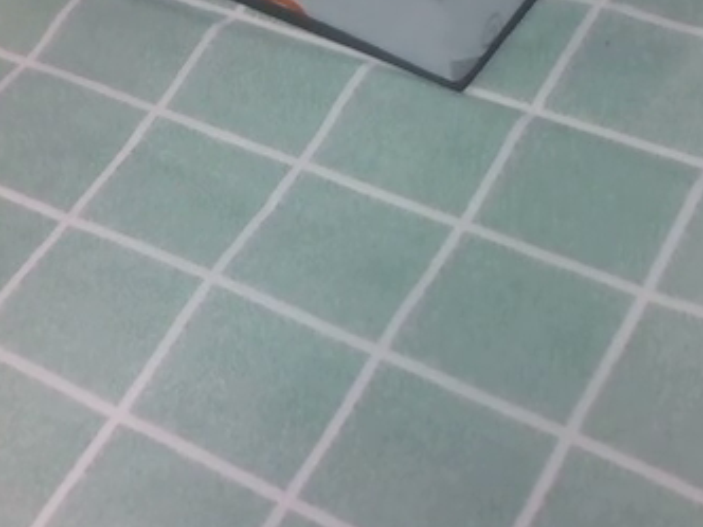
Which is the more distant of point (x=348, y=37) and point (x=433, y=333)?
Point (x=348, y=37)
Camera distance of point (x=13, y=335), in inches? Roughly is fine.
13 inches
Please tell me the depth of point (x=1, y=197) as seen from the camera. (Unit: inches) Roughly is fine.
14 inches
